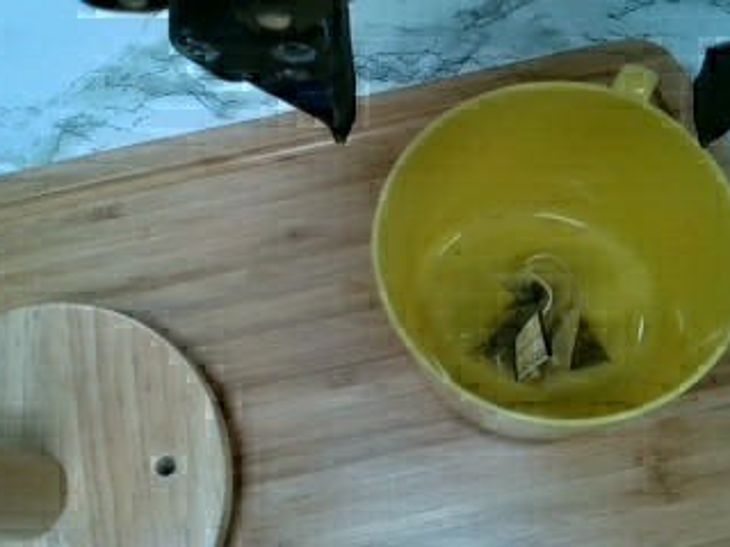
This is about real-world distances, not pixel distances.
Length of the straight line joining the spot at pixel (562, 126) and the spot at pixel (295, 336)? Around 13.4 cm
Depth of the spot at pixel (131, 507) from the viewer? Around 25.2 cm
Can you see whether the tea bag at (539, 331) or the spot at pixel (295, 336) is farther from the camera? The spot at pixel (295, 336)
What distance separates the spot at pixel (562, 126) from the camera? Around 23.9 cm
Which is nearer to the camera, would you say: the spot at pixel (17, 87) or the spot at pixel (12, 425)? The spot at pixel (12, 425)
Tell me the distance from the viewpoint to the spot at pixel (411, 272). Around 26.7 cm
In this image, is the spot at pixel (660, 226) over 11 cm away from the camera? Yes
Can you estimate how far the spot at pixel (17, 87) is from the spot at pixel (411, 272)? Around 25.0 cm
